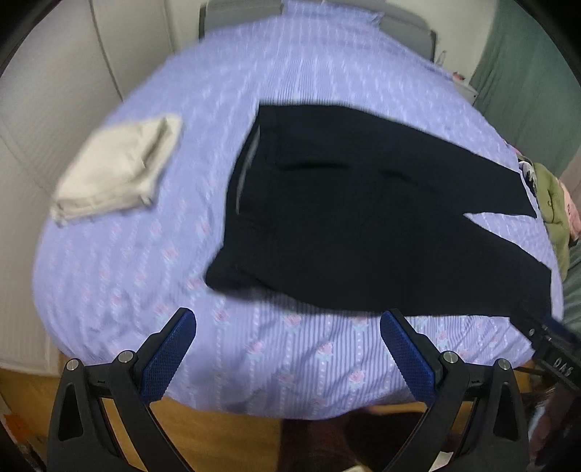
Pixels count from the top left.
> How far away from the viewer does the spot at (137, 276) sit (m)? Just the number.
0.30
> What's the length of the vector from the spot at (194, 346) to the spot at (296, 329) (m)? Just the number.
0.14
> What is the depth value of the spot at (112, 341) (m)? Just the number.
0.26
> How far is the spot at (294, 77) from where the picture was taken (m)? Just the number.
0.52
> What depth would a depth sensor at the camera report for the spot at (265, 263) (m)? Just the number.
0.25
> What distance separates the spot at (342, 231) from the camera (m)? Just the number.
0.29
